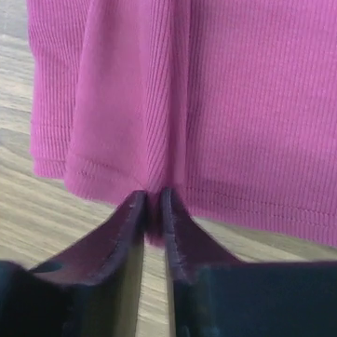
Question: After going 90 mm forward, am I still short of the red cloth at (x=285, y=65)? Answer yes or no.
Answer: no

Question: Lateral shift needed to align the end effector with the red cloth at (x=285, y=65), in millimeters? Count right as positive.
Answer: 52

